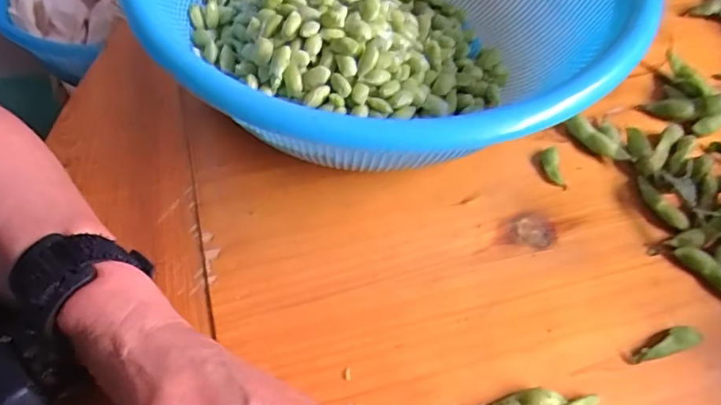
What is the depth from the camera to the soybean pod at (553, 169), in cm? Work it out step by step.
Opposite edges: (550, 146), (560, 188)
Physical span across the line of sight ≈ 2.7 cm
Apparent span = √((560 − 550)² + (188 − 146)²) = 43 px
Focal length ≈ 520 px
Distance from the camera = focal length × physical span ÷ apparent span = 520 × 2.7 ÷ 43 = 32.7 cm
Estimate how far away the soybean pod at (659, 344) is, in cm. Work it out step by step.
Opposite edges: (626, 359), (700, 333)
Physical span across the line of sight ≈ 4.1 cm
Apparent span = √((700 − 626)² + (359 − 333)²) = 78 px
Distance from the camera = focal length × physical span ÷ apparent span = 520 × 4.1 ÷ 78 = 27.3 cm
